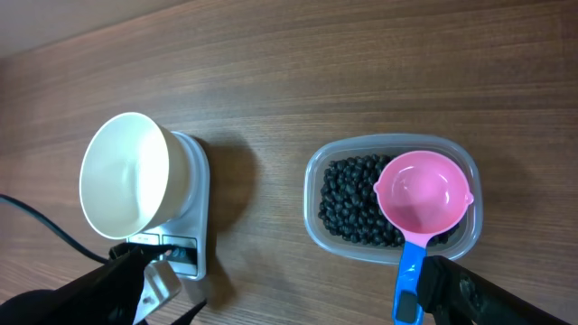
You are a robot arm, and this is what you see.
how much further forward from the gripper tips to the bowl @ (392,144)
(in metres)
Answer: 0.197 metres.
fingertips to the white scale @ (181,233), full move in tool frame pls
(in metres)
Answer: 0.154 metres to the left, 0.201 metres down, 0.272 metres forward.
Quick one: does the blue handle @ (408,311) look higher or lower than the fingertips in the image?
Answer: Lower.
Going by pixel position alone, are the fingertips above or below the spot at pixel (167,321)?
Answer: Above.
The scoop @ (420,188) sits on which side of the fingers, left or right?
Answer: Right.
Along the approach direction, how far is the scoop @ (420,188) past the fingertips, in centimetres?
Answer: 17.2 centimetres.
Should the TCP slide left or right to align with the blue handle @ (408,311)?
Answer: Right.
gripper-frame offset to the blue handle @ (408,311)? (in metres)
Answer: 0.105 metres to the right, 0.150 metres down, 0.104 metres forward.
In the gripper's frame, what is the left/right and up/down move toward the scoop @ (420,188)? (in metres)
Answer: 0.127 metres to the right, 0.067 metres down.
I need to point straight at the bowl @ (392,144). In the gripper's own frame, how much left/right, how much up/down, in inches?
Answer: 4.1 inches to the right, 1.3 inches down.
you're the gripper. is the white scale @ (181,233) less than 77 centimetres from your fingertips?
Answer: Yes.
